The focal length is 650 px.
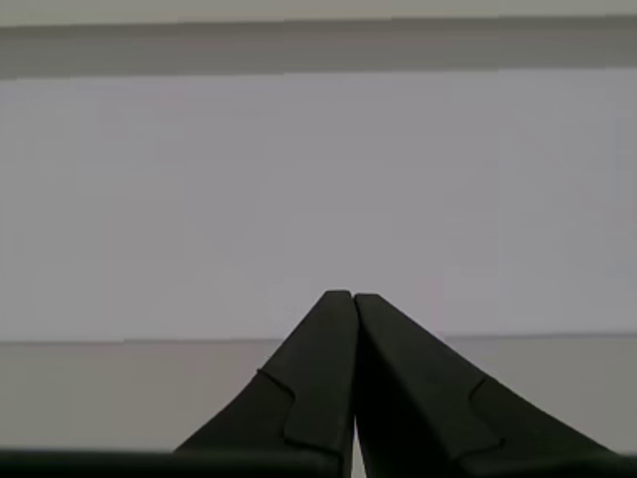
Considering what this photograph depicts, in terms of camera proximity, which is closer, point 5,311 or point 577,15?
point 577,15

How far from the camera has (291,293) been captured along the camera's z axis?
58.6 centimetres

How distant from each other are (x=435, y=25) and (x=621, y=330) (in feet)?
1.115

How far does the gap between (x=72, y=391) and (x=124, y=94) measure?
0.251m

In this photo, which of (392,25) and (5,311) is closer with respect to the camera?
(392,25)

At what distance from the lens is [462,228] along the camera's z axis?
563 millimetres

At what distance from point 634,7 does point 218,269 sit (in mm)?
381

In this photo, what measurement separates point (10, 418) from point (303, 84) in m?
0.352

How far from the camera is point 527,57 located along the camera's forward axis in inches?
19.58

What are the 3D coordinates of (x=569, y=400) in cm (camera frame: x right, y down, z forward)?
(19.9, 12.8, 52.9)

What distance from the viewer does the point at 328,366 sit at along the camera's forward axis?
0.251 ft

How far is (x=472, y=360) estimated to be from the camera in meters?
0.575

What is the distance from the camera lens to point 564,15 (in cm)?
43.6

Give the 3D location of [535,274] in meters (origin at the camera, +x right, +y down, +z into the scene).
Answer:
(0.193, 0.032, 0.586)

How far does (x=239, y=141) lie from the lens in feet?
1.704

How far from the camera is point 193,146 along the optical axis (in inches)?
20.47

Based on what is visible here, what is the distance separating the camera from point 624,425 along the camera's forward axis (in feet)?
1.658

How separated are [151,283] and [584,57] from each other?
0.406 meters

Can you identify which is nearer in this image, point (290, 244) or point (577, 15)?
point (577, 15)

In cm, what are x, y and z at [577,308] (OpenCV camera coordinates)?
(23.7, 6.3, 60.4)

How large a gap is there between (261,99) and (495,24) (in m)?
0.187
